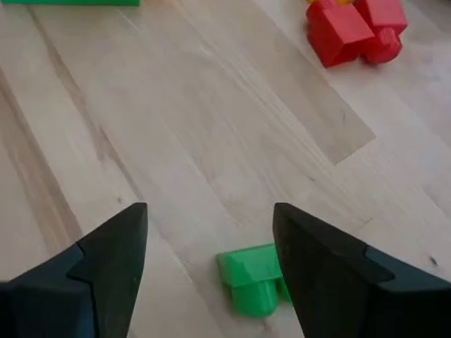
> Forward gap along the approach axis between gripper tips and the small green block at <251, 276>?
5.8 centimetres.
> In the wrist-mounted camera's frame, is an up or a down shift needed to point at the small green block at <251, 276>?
Down.
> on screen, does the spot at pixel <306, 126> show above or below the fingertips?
Above.
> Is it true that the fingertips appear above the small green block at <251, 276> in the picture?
Yes.
